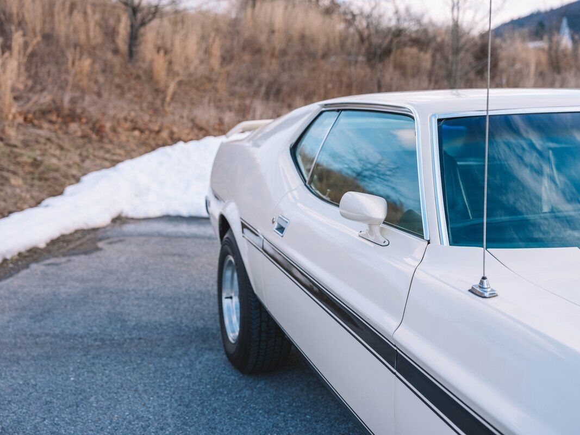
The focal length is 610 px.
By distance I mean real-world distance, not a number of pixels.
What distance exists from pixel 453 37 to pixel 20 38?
27.2 ft

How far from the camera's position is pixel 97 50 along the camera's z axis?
1385 centimetres

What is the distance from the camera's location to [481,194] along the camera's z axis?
201 cm

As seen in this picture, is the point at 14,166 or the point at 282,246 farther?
the point at 14,166

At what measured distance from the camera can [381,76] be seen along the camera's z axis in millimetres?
14871

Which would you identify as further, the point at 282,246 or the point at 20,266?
the point at 20,266

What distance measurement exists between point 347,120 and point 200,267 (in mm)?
2821

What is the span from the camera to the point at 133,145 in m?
10.4

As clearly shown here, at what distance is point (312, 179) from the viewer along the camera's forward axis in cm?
279

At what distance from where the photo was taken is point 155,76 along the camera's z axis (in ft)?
44.2

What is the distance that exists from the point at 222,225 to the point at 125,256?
210 cm

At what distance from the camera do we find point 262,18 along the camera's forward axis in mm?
17031

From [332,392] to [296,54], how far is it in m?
15.1

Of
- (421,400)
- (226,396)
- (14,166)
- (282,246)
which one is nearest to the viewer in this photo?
(421,400)

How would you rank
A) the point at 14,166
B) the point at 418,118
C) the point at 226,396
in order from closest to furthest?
the point at 418,118
the point at 226,396
the point at 14,166

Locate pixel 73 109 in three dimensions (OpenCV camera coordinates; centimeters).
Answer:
(-385, -193, 1083)

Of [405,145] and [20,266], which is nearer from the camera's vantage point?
[405,145]

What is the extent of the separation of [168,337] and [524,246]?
8.62 feet

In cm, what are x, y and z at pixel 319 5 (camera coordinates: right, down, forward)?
(98, -690, 1972)

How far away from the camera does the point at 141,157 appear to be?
360 inches

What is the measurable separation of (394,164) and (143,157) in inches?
289

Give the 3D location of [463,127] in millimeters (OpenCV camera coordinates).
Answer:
(622, -322, 2156)

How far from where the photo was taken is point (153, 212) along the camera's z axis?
716cm
